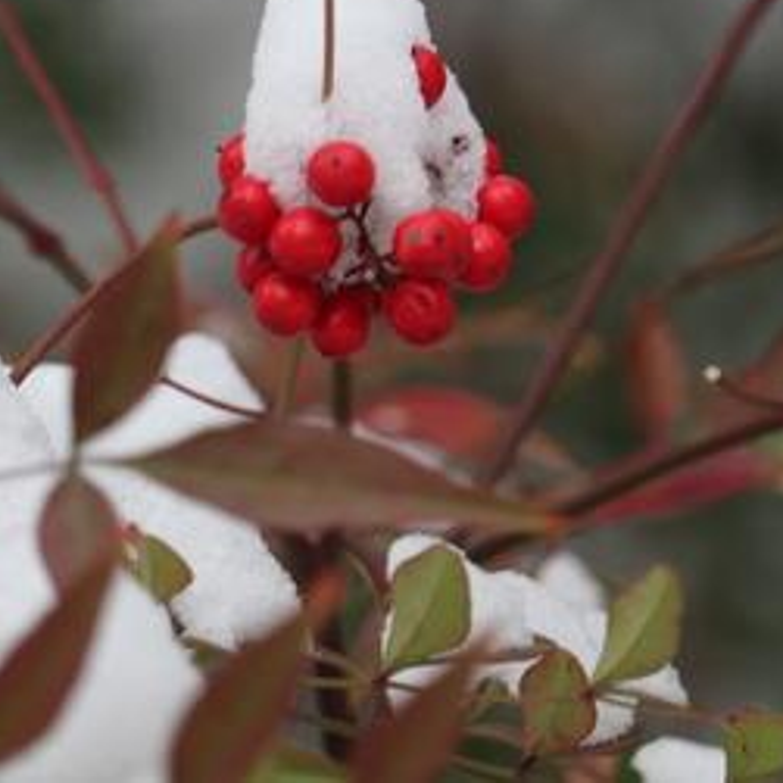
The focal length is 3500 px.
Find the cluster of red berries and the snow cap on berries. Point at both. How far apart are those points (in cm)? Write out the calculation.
Cluster of red berries: at (347, 257), depth ≈ 38.7 cm
Snow cap on berries: at (360, 88), depth ≈ 37.9 cm
Offset across the image ≈ 1.9 cm
Depth offset = 38.7 - 37.9 = 0.8 cm
Total distance = √(offset across the image² + depth offset²) = √(1.9² + 0.8²) = 2.1 cm
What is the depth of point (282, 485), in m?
0.306
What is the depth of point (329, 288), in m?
0.386
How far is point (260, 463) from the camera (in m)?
0.308
